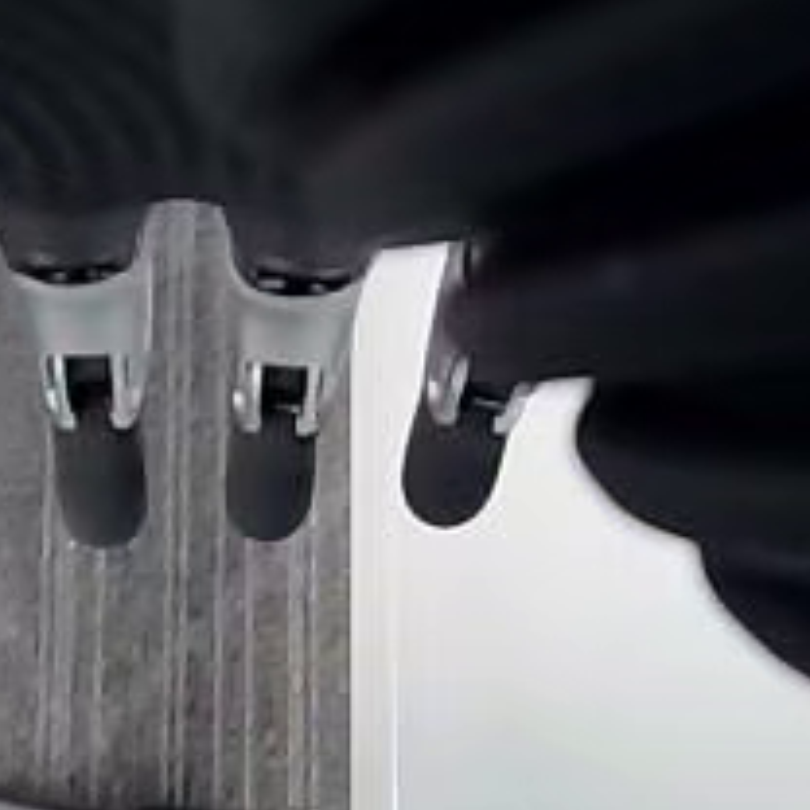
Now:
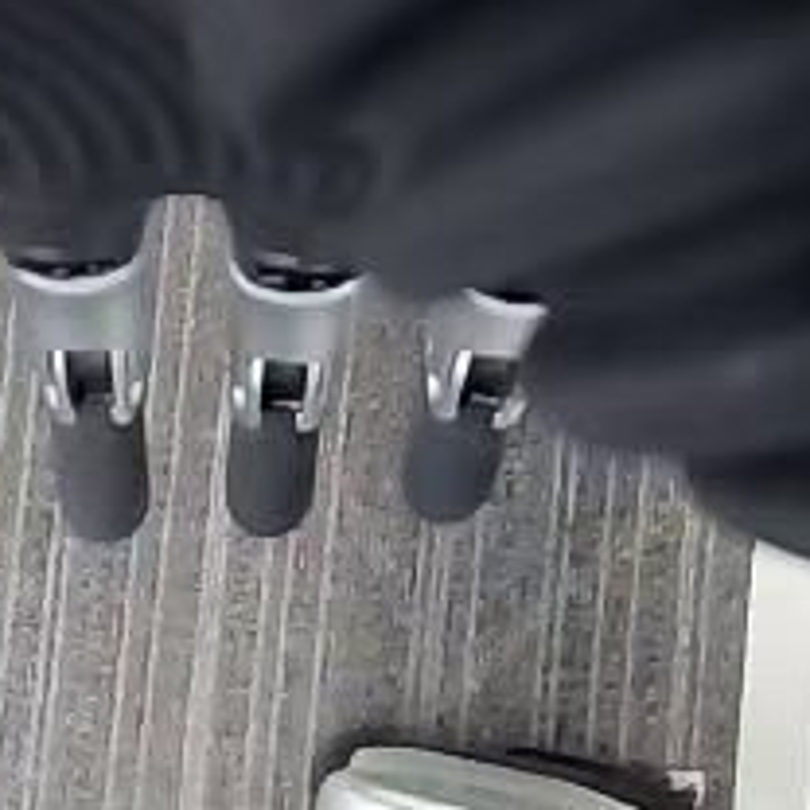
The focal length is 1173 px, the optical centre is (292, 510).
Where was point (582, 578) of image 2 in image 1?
[199, 632]
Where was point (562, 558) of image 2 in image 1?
[180, 614]
